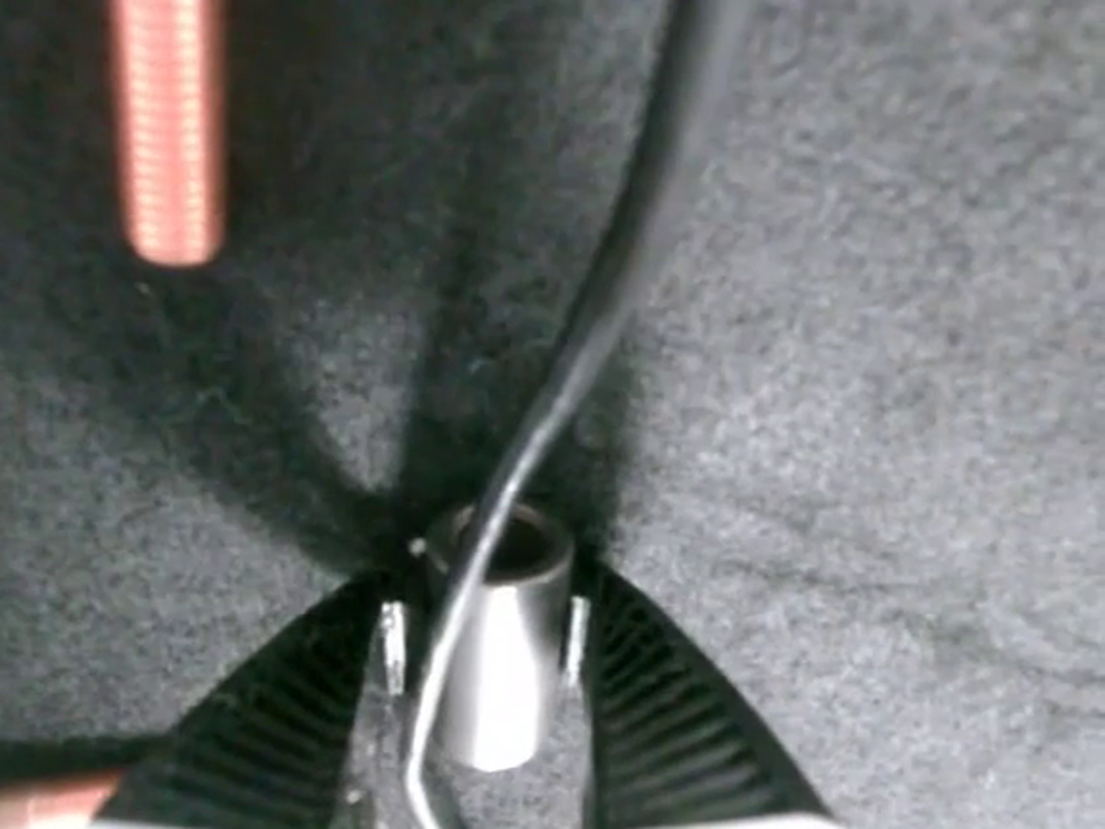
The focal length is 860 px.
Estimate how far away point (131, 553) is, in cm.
12.7
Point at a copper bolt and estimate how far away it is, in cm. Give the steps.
Position in the image: (165, 39)
Opposite edges: (115, 133), (222, 132)
Span in the image = sqrt((222 - 115)^2 + (133 - 132)^2) = 107 px
True span: about 1.0 cm
Depth = focal length * true span / span in the image = 860 * 1.0 / 107 = 8.0 cm
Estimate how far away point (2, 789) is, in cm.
15.9
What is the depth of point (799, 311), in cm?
9.8
